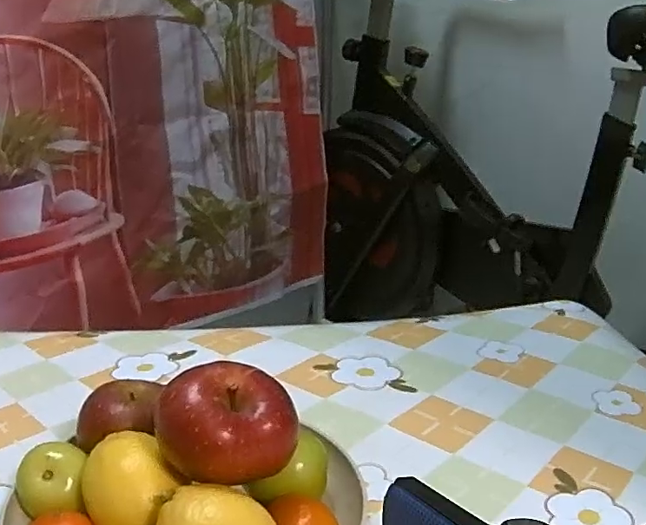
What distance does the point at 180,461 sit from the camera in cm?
28.1

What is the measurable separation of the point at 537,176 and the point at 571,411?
1.12 metres

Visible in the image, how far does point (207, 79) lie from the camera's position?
118.9cm

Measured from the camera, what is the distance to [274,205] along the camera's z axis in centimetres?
137.2

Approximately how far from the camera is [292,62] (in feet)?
4.34

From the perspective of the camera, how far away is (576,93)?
4.433 ft

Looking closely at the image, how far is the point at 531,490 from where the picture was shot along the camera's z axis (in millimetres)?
361

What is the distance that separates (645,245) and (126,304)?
3.656 ft

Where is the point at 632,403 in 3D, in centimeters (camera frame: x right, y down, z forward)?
(24.4, 9.8, 45.1)

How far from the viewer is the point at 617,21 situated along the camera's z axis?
2.989 ft

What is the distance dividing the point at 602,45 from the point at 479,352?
41.32 inches

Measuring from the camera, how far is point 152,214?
3.818 feet

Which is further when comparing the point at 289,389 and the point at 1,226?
the point at 1,226

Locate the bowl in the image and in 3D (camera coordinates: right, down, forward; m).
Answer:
(342, 488), at (0.014, 0.123, 0.343)

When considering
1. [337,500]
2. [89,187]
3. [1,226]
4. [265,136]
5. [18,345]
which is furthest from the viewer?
[265,136]

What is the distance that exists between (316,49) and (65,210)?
2.146ft

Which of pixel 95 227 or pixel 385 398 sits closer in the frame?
pixel 385 398

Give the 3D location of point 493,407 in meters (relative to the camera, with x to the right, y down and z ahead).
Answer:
(0.127, 0.100, 0.451)
